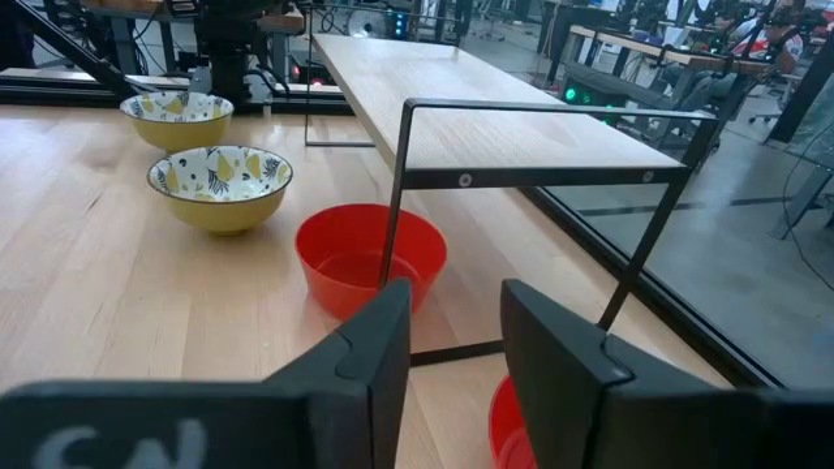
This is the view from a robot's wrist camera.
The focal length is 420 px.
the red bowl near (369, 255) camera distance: 0.366 metres
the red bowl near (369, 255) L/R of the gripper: Left
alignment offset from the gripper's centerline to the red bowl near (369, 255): Left 0.054 metres, down 0.089 metres
